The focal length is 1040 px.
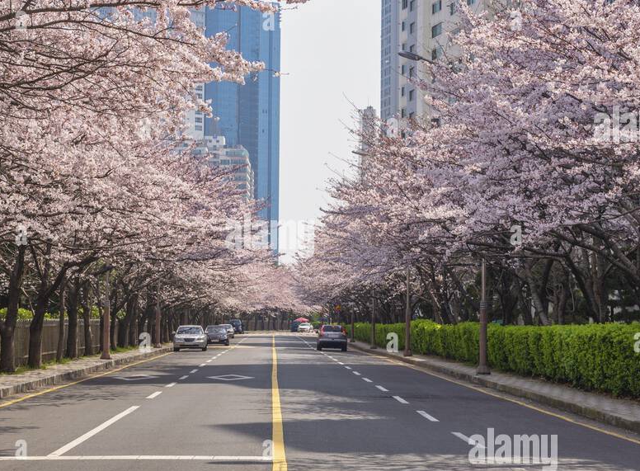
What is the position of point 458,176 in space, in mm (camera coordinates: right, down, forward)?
(3816, -1628, 28849)

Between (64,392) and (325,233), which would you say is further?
(325,233)

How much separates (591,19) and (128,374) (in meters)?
21.8

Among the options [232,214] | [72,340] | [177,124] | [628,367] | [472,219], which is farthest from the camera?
[232,214]

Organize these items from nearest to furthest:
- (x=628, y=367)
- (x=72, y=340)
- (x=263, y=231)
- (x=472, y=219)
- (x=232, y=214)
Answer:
(x=628, y=367), (x=472, y=219), (x=72, y=340), (x=232, y=214), (x=263, y=231)

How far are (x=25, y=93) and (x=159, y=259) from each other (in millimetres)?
31985

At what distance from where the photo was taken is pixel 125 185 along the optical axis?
92.7ft

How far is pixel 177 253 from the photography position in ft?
154

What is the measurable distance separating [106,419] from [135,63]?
7723 mm

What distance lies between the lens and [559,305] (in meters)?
38.9

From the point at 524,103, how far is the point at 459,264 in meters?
19.3

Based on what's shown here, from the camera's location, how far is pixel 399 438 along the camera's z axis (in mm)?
15293

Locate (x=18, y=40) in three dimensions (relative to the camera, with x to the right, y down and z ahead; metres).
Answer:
(-3.57, -2.31, 12.23)

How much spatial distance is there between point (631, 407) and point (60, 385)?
52.0ft

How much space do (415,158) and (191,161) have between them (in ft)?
57.0

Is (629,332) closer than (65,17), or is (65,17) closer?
(65,17)

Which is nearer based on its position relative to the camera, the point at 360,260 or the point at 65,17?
the point at 65,17

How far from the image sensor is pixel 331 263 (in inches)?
2676

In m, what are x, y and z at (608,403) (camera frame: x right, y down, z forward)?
(5.86, 3.43, 21.31)

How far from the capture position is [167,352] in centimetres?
5899

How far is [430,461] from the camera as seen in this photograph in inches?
502

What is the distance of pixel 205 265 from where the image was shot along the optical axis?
58794 millimetres

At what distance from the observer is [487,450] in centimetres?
1396
